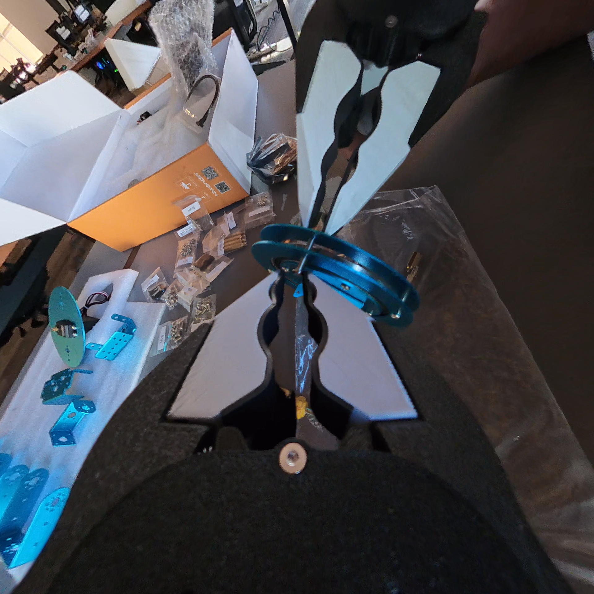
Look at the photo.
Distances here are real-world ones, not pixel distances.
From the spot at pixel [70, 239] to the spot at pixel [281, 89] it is 323.8 cm.
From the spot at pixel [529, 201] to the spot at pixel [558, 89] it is 12.9 cm.
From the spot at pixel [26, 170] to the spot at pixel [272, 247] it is 75.1 cm.
